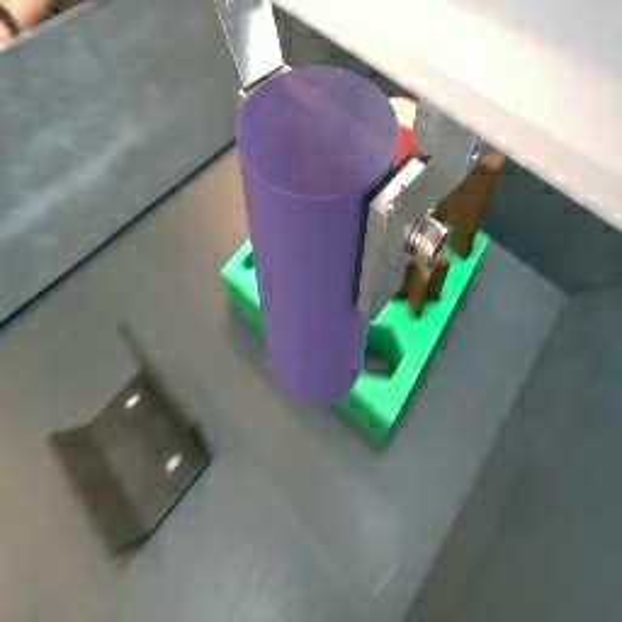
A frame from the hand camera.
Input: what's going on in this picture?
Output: a gripper is holding a purple cylinder over a grey surface, with a green board with holes behind it and a dark bent bracket off to the left.
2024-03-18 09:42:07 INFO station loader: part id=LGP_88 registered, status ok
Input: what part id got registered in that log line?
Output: LGP_88
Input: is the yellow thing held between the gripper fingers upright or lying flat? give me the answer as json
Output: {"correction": "the thing between the gripper fingers is purple, not yellow", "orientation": "roughly upright"}
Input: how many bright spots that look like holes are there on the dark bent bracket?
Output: just two
Input: Please report the distance between the lens and the cylinder at (312, 244).
Output: ~116 millimeters
